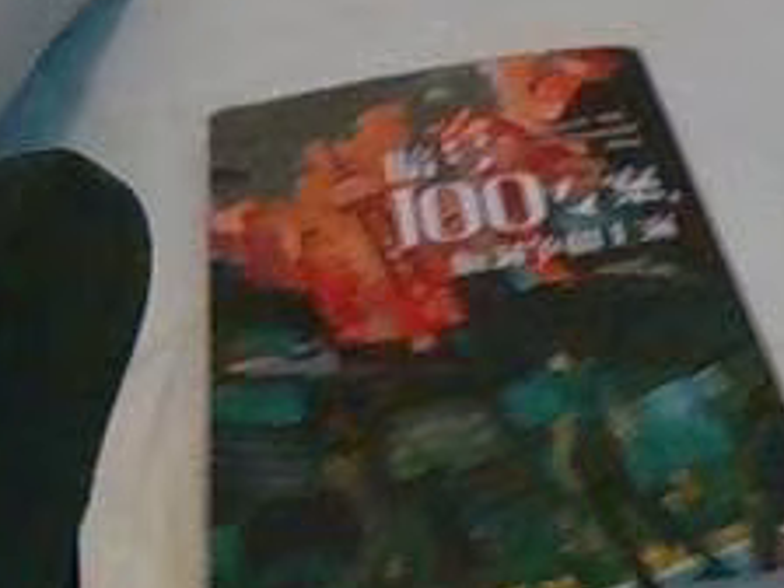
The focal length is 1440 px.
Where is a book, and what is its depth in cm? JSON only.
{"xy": [488, 355], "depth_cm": 37.7}
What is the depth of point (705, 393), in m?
0.361
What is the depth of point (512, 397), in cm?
36.4
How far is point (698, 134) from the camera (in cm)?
46.8
